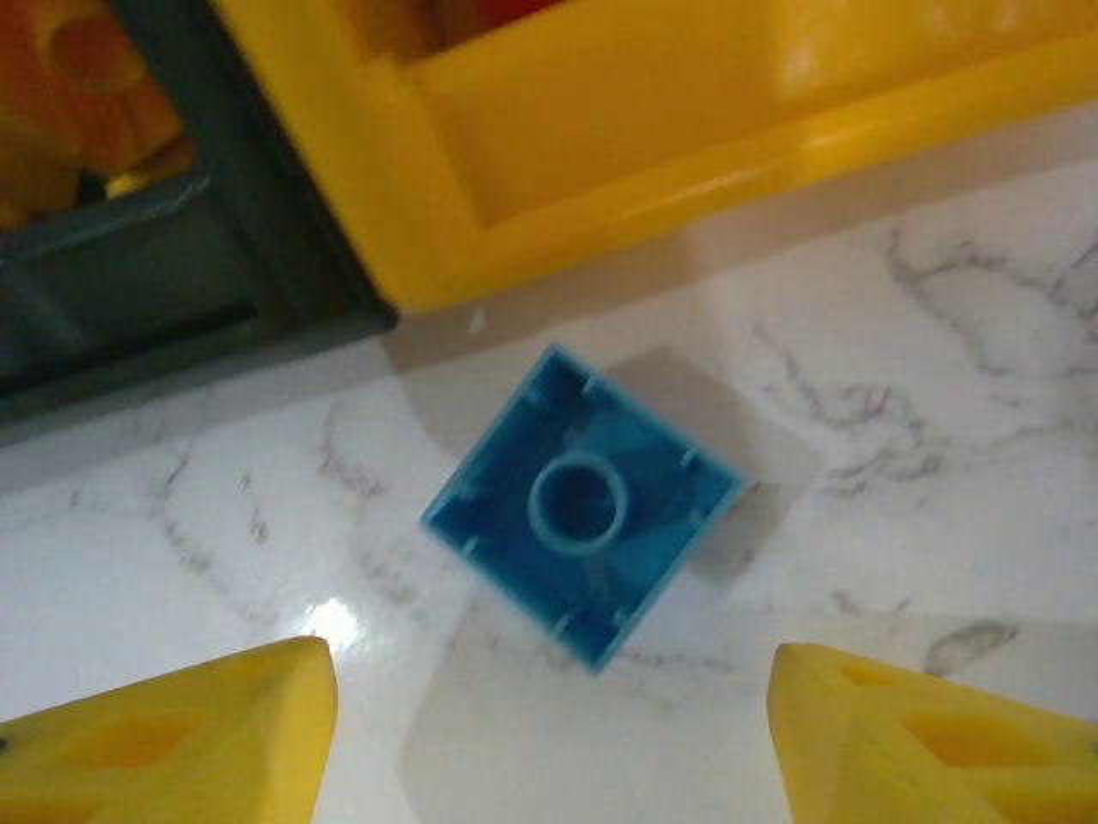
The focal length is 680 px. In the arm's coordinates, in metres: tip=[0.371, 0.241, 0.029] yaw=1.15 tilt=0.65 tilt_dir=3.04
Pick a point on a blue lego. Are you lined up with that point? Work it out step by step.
Blue lego: pixel (584, 502)
Spot straight below the gripper: (575, 659)
Error right in the picture ~ 0.005 m
Error up in the picture ~ 0.024 m
Picture right, in the arm's axes = (cos(yaw), sin(yaw)) = (cos(1.15), sin(1.15)) = (0.408, 0.913)
Picture up, in the arm's axes = (-sin(yaw), cos(yaw)) = (-0.913, 0.408)
Move = error right * picture right + error up * picture up = 0.005 * (0.408, 0.913) + 0.024 * (-0.913, 0.408) = (-0.020, 0.014) m
Goal = tip + move = (0.371, 0.241) + (-0.020, 0.014) = (0.351, 0.255) m
Length of the move = sqrt((-0.020)**2 + 0.014**2) = 0.024 m
Lined up (within 0.02 m)? 0.024 >= 0.02, so no
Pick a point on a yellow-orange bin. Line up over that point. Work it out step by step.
Yellow-orange bin: pixel (687, 119)
Spot straight below the gripper: (575, 659)
Error right in the picture ~ 0.021 m
Error up in the picture ~ 0.066 m
Picture right, in the arm's axes = (cos(yaw), sin(yaw)) = (cos(1.15), sin(1.15)) = (0.408, 0.913)
Picture up, in the arm's axes = (-sin(yaw), cos(yaw)) = (-0.913, 0.408)
Move = error right * picture right + error up * picture up = 0.021 * (0.408, 0.913) + 0.066 * (-0.913, 0.408) = (-0.052, 0.046) m
Goal = tip + move = (0.371, 0.241) + (-0.052, 0.046) = (0.319, 0.287) m
Length of the move = sqrt((-0.052)**2 + 0.046**2) = 0.069 m
Lined up to begin with (within 0.02 m)? 0.069 >= 0.02, so no
